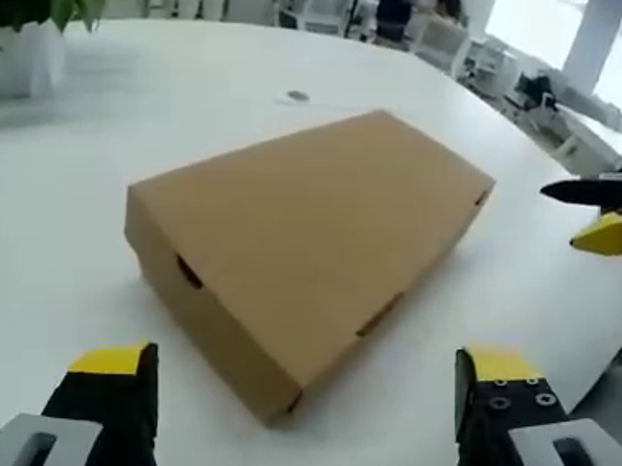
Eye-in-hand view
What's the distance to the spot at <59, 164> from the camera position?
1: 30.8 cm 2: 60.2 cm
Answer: 1
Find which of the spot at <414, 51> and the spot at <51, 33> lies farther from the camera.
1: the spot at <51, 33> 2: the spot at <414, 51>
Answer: 2
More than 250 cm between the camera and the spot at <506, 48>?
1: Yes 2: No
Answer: 1
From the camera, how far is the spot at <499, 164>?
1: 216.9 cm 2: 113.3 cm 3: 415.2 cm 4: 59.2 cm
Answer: 4
